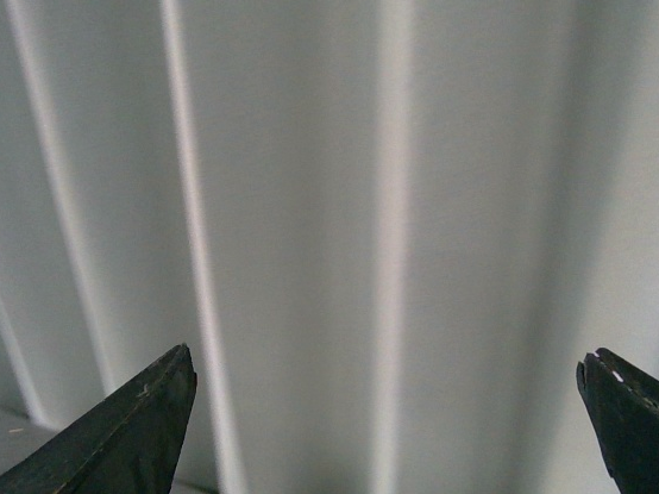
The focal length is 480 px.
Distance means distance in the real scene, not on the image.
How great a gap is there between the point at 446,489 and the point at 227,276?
0.25 meters

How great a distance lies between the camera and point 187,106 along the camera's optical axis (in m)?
0.33

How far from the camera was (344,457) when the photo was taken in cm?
45.7

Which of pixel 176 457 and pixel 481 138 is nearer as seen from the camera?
pixel 176 457

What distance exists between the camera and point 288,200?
0.36 metres

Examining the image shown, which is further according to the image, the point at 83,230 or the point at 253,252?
the point at 83,230

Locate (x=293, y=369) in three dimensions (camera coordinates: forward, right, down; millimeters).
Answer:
(415, -32, 108)

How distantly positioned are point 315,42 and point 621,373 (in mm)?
269

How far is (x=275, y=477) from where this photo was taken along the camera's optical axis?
455 mm

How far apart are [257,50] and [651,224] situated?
0.26m

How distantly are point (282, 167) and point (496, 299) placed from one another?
0.18m

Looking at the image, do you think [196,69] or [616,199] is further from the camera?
[196,69]

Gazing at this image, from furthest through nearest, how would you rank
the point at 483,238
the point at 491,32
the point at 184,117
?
1. the point at 184,117
2. the point at 483,238
3. the point at 491,32

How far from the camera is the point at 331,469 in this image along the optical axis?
1.533ft

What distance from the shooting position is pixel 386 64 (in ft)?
0.91

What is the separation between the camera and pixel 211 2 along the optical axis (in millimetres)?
300

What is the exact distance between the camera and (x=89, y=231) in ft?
1.41

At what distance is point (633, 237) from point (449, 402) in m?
0.17

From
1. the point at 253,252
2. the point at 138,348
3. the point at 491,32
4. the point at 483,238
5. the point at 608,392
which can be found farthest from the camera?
the point at 138,348

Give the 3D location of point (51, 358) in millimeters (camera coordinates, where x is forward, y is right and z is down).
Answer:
(533, -312, 126)

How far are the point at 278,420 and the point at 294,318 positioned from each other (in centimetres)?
10.6

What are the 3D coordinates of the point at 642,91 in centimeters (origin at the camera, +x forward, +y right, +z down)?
(23.8, 16.1, -8.0)

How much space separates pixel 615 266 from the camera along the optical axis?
0.27m
